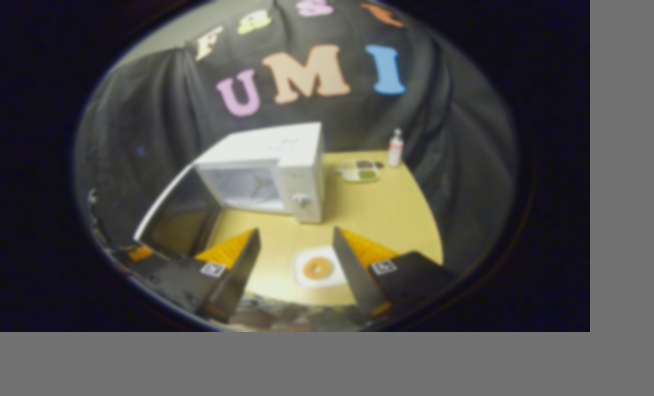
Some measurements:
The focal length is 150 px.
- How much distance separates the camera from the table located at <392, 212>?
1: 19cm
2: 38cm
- 2
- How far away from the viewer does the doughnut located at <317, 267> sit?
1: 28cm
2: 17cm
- 1
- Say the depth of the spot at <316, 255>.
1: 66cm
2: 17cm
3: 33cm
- 3
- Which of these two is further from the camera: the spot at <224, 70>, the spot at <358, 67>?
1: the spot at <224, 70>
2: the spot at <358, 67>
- 1
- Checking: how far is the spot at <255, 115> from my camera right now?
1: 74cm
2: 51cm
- 1
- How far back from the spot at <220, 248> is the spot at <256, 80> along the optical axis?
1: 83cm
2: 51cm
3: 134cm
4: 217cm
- 2
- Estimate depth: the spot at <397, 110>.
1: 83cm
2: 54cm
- 2
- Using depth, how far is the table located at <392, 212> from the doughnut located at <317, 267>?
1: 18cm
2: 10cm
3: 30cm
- 3
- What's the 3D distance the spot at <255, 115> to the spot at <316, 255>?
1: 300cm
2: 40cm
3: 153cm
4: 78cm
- 4
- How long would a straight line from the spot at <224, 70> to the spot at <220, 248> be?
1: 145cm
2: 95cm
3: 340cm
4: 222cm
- 2
